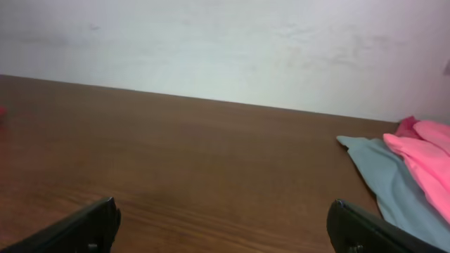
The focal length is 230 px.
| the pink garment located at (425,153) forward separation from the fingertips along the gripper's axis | 10 inches |
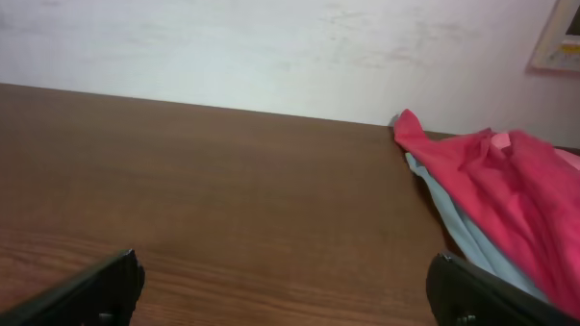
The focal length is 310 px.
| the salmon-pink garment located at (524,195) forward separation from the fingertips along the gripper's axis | 9 inches |
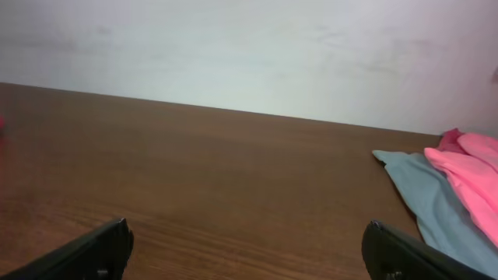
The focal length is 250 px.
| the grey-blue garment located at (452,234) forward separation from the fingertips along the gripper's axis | 6 inches |
